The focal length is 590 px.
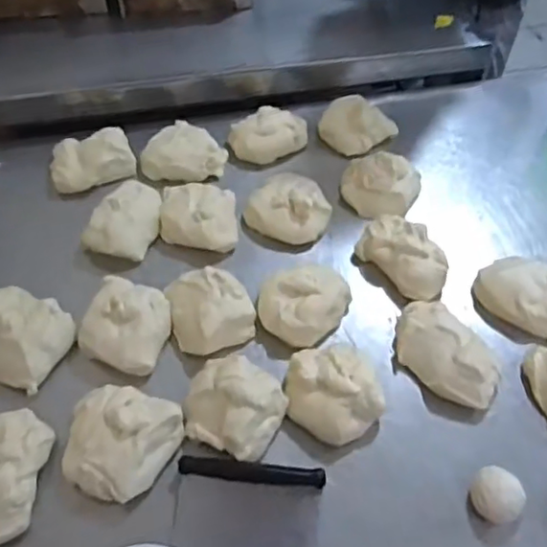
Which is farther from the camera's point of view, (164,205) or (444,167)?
(444,167)

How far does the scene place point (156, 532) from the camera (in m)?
0.676

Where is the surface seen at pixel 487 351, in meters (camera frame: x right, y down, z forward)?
(0.270, 0.095, 0.757)

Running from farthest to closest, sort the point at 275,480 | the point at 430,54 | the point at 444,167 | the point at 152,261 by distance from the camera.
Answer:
the point at 430,54 → the point at 444,167 → the point at 152,261 → the point at 275,480

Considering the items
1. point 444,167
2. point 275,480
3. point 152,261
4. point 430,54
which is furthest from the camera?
point 430,54

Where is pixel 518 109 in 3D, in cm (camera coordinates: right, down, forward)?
(44.9, -30.1, 104.7)

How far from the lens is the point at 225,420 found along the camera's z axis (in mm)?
684

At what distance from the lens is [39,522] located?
2.214ft

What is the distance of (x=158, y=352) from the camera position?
0.757 meters

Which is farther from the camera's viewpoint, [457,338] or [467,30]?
[467,30]

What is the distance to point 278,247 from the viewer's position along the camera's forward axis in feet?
2.856

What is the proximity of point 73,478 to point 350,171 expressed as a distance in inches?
21.92

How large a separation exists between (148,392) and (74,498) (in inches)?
5.29

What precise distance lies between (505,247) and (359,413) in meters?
0.375

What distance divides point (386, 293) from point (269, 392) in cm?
23.7

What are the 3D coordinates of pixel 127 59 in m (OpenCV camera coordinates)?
(-0.267, -0.394, 1.058)

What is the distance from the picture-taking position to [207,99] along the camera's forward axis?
105.2cm

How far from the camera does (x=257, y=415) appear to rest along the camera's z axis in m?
0.684

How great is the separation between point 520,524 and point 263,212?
50.1 centimetres

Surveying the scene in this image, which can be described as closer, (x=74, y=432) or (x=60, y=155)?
(x=74, y=432)

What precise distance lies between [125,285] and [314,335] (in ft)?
0.810

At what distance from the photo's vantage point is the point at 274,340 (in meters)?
0.788

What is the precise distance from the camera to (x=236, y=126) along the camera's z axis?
972 mm
